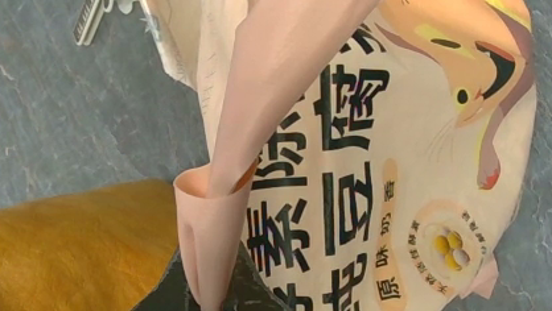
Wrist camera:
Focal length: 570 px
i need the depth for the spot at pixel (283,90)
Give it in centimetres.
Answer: approx. 8.9 centimetres
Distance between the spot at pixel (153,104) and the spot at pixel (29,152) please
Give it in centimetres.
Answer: approx. 19.7 centimetres
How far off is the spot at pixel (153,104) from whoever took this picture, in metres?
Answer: approx. 0.455 metres
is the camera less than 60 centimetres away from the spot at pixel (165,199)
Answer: yes
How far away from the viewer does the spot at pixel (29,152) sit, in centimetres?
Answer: approx. 56.9 centimetres
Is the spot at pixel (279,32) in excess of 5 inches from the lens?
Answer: no
